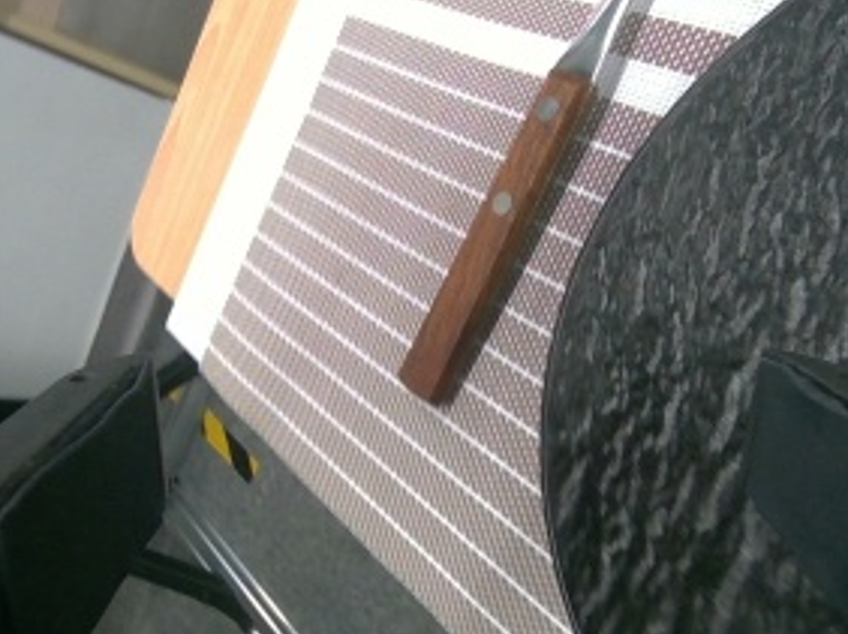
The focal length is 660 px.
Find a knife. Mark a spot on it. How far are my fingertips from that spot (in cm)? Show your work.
Where the fingertips would meet: at (441, 386), depth ≈ 11.4 cm
Knife: at (443, 347), depth ≈ 18.9 cm
Forward = object depth - fingertip depth = 18.9 - 11.4 = 7.5 cm
Right of the fingertips ≈ 0.7 cm
Down from the fingertips ≈ -0.6 cm
Distance = sqrt(forward^2 + right^2 + down^2) = sqrt(7.5^2 + 0.7^2 + (-0.6)^2) = 7.6 cm
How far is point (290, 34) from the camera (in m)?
0.260
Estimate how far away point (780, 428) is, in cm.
8.6
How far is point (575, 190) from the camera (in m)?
0.178
